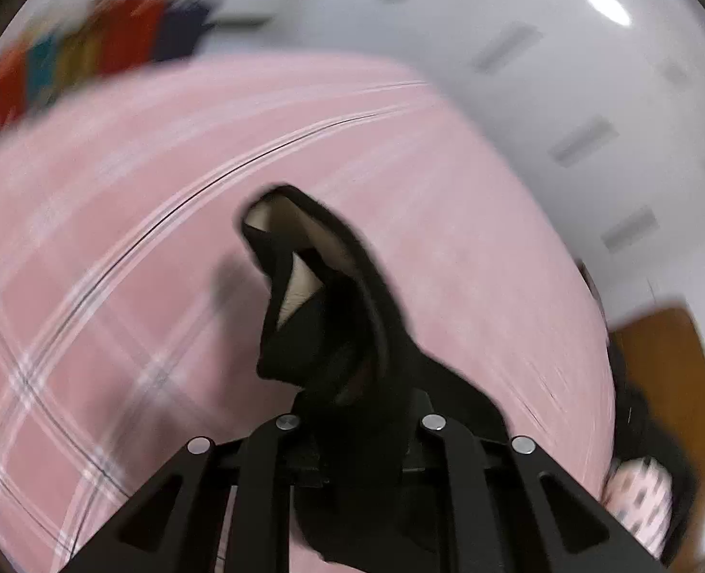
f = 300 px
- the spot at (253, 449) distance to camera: 0.066 m.
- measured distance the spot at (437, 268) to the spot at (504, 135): 1.810 m.
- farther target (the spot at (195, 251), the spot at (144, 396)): The spot at (195, 251).
